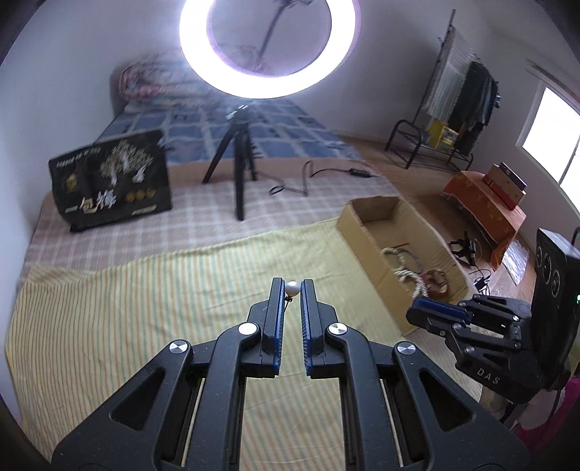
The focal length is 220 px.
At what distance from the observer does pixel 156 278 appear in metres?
0.271

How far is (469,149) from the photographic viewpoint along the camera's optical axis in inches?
70.28

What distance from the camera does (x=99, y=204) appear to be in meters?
0.277

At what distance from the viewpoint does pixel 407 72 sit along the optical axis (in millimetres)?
1514

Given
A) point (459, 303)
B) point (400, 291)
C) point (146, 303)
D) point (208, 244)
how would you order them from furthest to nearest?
point (208, 244), point (400, 291), point (146, 303), point (459, 303)

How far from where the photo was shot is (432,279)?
37.5cm

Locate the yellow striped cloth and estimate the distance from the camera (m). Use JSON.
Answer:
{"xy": [145, 308], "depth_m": 0.235}

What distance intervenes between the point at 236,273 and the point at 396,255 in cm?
30.5

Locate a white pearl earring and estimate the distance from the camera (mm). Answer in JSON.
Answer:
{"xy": [292, 289], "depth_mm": 117}

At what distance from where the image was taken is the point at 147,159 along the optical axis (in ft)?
0.990

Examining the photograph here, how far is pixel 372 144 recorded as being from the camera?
1941mm

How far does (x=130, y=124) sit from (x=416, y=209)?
5.195 feet

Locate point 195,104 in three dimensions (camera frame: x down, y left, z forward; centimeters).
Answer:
(-58.5, 45.0, 86.6)

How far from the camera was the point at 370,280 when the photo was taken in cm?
35.2

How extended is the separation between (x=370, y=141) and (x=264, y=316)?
2241 mm

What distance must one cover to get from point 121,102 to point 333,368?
1.179 meters

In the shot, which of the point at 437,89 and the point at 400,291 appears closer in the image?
the point at 400,291

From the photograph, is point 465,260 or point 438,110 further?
point 438,110

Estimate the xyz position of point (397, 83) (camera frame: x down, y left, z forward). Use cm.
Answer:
(-136.1, -100.3, 159.9)
